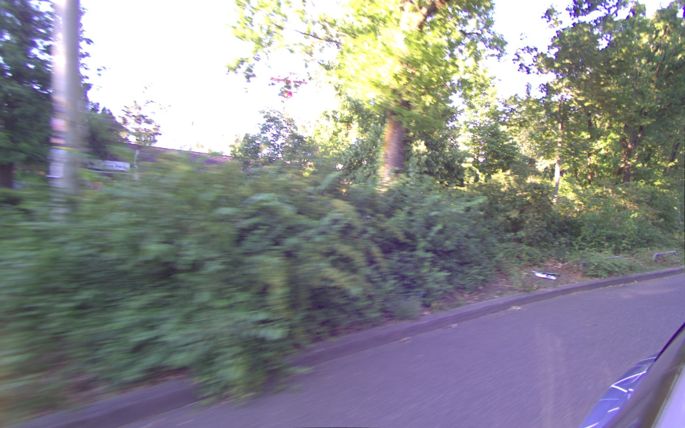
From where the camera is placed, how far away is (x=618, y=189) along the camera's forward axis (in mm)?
12880

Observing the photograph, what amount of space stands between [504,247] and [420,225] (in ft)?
11.6

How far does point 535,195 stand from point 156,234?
933 centimetres

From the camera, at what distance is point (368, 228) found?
478 centimetres

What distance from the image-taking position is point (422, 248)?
5.04 metres

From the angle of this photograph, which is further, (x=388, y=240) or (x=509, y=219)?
(x=509, y=219)

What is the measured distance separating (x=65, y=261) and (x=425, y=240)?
457 centimetres

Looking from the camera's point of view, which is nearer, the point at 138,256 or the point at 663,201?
the point at 138,256

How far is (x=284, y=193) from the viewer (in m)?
5.09

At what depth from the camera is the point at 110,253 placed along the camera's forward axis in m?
3.16

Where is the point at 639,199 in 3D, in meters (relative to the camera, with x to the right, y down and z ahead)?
(10.51, -0.33, 12.33)

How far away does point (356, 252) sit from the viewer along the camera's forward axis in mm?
4590

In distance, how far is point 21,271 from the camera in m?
3.23

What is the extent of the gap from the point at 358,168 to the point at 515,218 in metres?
5.48

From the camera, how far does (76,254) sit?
3.56 m

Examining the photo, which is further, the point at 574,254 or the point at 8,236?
the point at 574,254

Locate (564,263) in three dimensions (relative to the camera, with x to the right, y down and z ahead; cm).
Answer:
(539, 123, 841)

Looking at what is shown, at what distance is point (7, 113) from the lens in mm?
11928

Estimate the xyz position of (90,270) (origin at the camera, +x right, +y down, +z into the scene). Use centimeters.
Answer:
(-249, 59, 355)

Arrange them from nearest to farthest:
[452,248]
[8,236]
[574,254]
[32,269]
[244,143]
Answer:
[32,269] → [8,236] → [452,248] → [574,254] → [244,143]

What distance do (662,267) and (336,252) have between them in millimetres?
9347

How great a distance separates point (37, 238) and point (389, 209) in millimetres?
4953

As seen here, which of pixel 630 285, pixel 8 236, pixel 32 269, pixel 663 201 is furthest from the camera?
pixel 663 201
